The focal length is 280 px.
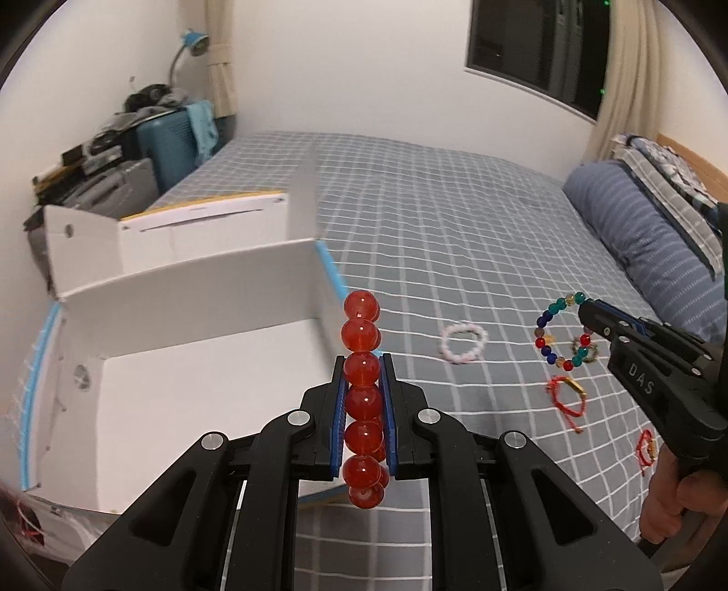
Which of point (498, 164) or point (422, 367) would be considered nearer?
point (422, 367)

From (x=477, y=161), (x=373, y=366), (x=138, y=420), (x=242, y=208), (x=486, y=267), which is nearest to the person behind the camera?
(x=373, y=366)

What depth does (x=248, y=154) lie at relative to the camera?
874mm

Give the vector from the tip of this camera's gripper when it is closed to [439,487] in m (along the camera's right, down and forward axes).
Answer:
(0.018, 0.007, -0.080)

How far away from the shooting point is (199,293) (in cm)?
26.7

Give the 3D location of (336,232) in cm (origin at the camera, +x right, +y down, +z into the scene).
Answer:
(-4.9, -13.2, 54.7)

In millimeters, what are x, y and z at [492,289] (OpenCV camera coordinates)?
(230, -16, 452)

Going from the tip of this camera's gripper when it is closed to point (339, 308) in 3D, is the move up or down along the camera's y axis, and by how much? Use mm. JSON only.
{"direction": "up", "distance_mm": 26}

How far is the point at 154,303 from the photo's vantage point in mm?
248

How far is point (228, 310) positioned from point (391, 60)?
1105 millimetres

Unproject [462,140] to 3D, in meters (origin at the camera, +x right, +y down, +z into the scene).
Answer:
(0.428, -0.670, 0.995)

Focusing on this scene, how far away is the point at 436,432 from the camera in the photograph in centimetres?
6.8

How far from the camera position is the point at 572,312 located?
41.8cm

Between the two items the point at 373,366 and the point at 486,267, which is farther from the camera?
the point at 486,267

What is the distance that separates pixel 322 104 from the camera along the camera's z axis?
0.94 metres

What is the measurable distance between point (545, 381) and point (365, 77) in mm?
1156

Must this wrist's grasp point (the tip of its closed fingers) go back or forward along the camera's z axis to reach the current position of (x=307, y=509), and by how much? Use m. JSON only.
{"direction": "forward", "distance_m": 0.060}

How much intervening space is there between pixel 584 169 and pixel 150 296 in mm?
1355

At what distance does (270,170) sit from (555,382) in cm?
91.9

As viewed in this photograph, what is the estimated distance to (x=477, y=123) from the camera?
93.5 cm

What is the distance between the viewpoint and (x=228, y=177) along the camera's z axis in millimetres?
756

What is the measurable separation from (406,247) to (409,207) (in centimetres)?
20.1

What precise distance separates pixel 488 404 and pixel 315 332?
226 millimetres

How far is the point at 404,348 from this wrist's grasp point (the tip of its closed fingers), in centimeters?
21.2

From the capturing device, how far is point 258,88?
884 millimetres

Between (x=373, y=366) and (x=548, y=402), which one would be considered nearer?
(x=373, y=366)

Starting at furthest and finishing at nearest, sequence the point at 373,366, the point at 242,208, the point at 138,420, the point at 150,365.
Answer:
the point at 242,208, the point at 150,365, the point at 138,420, the point at 373,366
